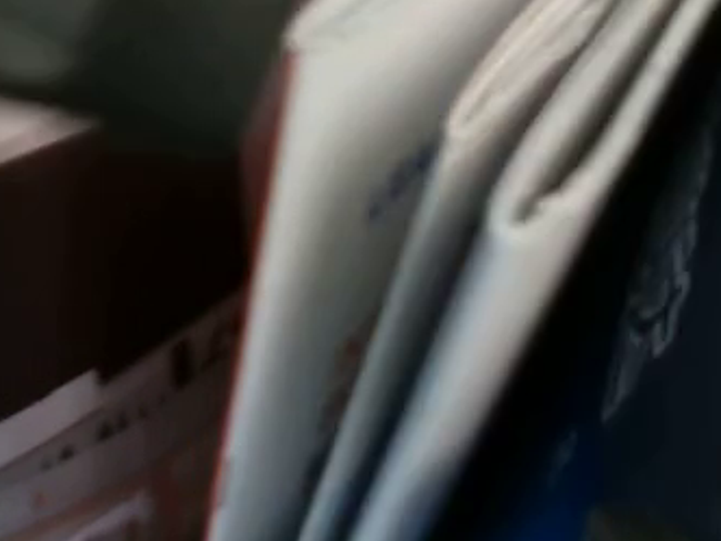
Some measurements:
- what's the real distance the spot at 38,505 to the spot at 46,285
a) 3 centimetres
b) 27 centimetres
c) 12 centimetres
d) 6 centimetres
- d
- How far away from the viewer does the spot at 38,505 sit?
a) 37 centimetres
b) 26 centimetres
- b
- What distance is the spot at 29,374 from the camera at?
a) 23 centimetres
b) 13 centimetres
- a
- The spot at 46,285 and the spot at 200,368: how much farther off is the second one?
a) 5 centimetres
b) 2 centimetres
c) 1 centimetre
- a
